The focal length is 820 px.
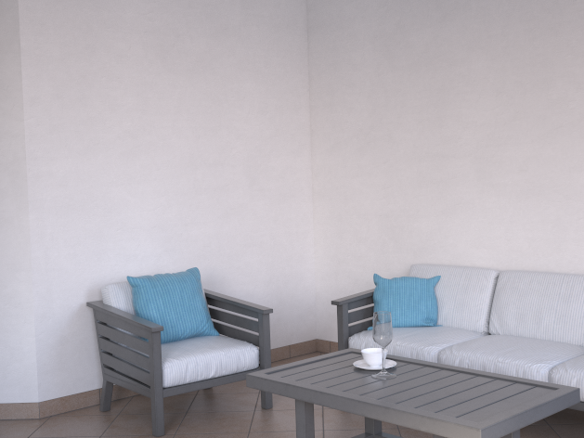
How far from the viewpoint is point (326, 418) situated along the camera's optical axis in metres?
4.64

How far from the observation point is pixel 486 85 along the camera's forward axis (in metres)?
5.12

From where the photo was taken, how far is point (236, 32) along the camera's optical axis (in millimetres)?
5772

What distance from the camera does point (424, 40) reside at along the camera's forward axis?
5.45m

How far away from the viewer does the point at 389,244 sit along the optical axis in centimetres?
578

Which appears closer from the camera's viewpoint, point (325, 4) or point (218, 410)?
point (218, 410)

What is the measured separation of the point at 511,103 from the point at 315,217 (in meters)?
1.87

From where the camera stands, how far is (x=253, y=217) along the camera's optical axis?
5912 mm

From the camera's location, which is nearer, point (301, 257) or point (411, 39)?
point (411, 39)

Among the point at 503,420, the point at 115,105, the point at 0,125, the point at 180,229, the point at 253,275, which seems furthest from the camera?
the point at 253,275

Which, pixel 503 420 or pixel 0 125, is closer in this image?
pixel 503 420

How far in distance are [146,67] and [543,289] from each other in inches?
110

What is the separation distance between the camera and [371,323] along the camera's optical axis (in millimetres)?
5257

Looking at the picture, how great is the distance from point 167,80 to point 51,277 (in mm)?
1489

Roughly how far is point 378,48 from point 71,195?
234 centimetres

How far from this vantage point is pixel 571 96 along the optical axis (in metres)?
4.72

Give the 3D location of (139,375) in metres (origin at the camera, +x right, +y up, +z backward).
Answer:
(-0.83, -0.86, -4.51)

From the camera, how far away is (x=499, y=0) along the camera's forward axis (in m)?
5.03

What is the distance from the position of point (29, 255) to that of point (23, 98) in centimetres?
90

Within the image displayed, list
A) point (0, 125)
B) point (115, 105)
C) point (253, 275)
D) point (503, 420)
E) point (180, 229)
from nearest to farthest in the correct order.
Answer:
1. point (503, 420)
2. point (0, 125)
3. point (115, 105)
4. point (180, 229)
5. point (253, 275)

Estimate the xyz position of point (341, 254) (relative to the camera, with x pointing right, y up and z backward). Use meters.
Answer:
(0.37, -0.27, -6.13)

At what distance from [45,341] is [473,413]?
2.76m

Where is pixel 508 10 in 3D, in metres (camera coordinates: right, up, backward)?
(1.31, 1.27, -4.99)
